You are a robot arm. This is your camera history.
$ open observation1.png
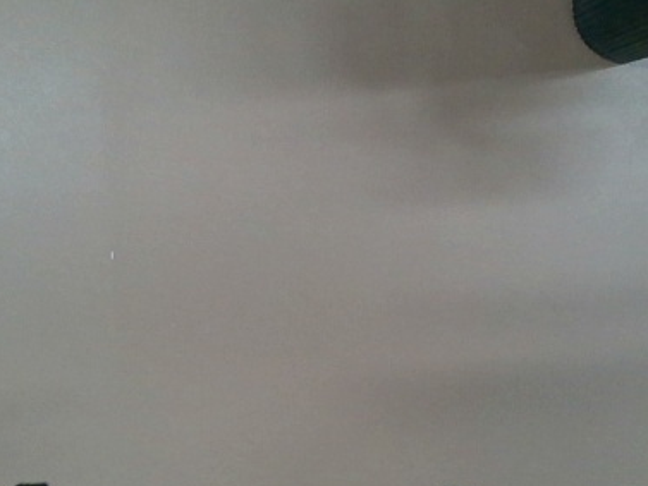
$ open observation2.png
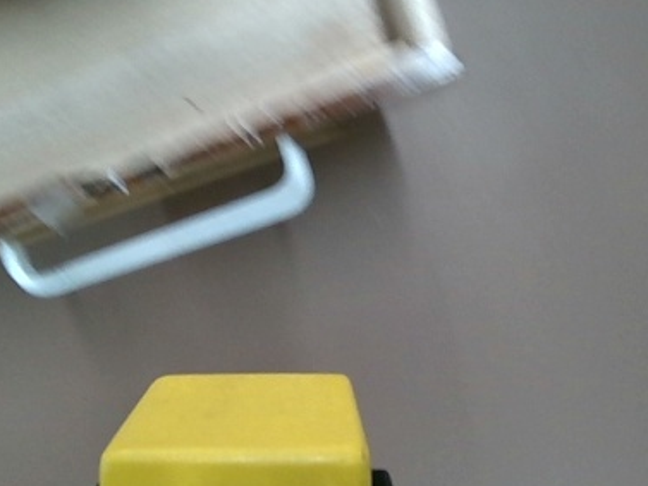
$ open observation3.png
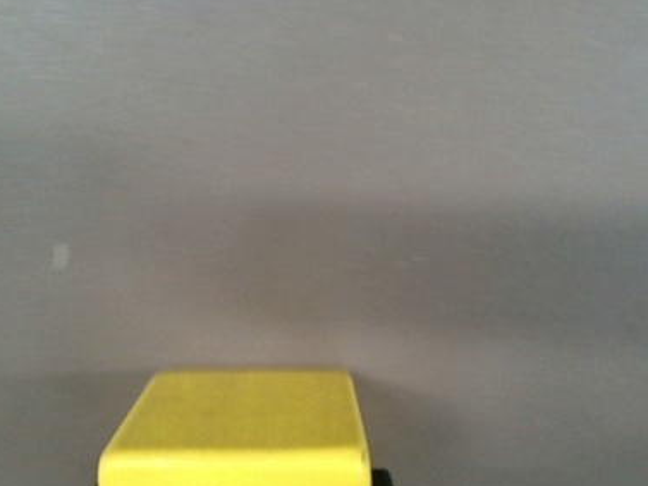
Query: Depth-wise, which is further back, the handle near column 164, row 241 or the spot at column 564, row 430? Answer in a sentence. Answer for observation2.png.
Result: Of the pair the handle near column 164, row 241 and the spot at column 564, row 430, the one farther out is the spot at column 564, row 430.
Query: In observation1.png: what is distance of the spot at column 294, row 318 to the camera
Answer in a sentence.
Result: The photo places the spot at column 294, row 318 at a depth of 22.9 inches.
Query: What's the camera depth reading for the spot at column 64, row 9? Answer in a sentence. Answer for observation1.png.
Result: Seen from the camera, the spot at column 64, row 9 lies at a depth of 21.2 inches.
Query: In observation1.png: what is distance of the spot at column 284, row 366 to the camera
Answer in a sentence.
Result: As far as I can tell, the spot at column 284, row 366 is 23.0 inches from the camera.
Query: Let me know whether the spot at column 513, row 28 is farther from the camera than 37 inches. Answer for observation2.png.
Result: No
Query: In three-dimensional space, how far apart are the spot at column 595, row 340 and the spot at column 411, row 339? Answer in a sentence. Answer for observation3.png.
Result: Taking depth into account, the spot at column 595, row 340 and the spot at column 411, row 339 are 1.8 inches apart.
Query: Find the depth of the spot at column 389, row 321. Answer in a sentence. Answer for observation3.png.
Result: The distance between the lens and the spot at column 389, row 321 is 6.4 inches.
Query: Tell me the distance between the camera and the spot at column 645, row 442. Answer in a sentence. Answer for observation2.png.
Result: The estimated depth of the spot at column 645, row 442 from the camera is 18.9 inches.
